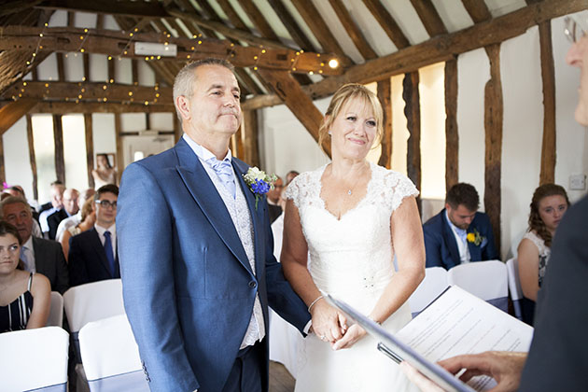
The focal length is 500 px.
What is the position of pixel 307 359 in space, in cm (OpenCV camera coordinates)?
(6, 71, 216)

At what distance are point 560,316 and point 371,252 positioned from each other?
1.47m

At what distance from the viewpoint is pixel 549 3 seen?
451 centimetres

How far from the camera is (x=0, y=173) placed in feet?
40.7

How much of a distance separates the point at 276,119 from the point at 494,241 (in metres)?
6.77

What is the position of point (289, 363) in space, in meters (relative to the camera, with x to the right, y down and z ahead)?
(-0.03, 1.24, 3.70)

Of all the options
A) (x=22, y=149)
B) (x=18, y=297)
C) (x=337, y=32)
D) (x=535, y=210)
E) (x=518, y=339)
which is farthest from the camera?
(x=22, y=149)

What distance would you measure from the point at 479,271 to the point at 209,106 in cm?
262

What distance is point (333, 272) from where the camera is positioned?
214 centimetres

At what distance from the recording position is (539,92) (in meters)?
4.82

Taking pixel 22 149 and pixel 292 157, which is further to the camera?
pixel 22 149

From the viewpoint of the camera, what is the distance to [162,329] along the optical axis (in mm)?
1464

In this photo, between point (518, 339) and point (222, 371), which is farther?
point (222, 371)

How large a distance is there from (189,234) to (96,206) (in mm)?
2893

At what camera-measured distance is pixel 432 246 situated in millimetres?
4309

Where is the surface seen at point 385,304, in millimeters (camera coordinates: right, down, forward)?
(365, 431, 1975)

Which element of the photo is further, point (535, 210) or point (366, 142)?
point (535, 210)

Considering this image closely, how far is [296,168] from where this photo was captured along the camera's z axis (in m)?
10.2

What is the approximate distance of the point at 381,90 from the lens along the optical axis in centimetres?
736

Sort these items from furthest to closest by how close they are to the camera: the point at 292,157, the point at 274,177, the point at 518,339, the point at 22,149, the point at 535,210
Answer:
the point at 22,149, the point at 292,157, the point at 535,210, the point at 274,177, the point at 518,339

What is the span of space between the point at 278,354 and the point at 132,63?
37.0 feet

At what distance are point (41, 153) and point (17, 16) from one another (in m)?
4.80

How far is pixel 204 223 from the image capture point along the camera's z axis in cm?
158
